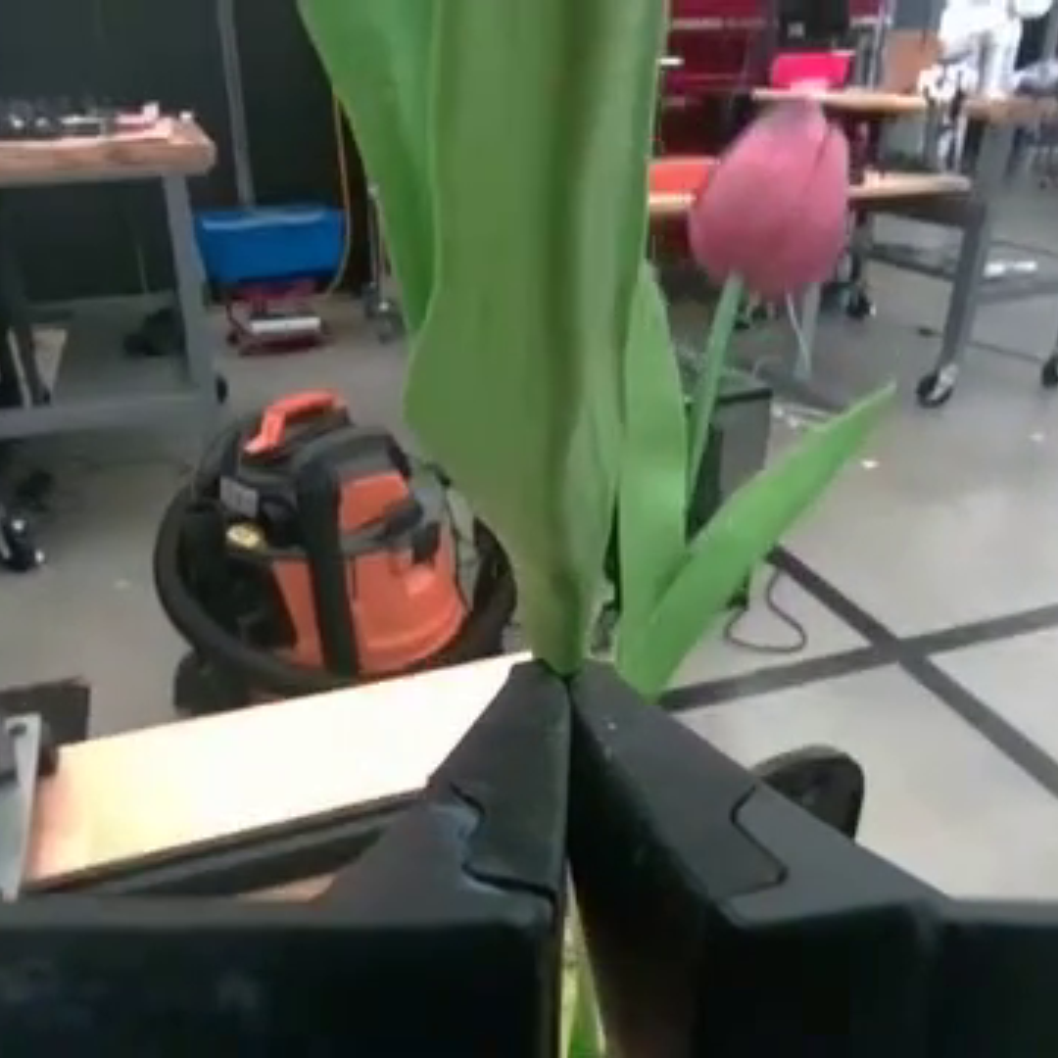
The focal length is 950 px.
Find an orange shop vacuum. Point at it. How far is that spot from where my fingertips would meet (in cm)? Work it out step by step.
Where the fingertips would meet: pixel (571, 696), depth: about 10.9 cm
Orange shop vacuum: pixel (327, 583), depth: about 156.9 cm
Forward = object depth - fingertip depth = 156.9 - 10.9 = 146.0 cm
Right of the fingertips: about -25.9 cm
Down from the fingertips: about 6.2 cm
Straight-line distance = sqrt(forward^2 + right^2 + down^2) = sqrt(146.0^2 + (-25.9)^2 + 6.2^2) = 148.4 cm
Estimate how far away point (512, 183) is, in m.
0.085
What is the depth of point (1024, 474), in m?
2.813
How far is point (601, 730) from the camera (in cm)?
8.6
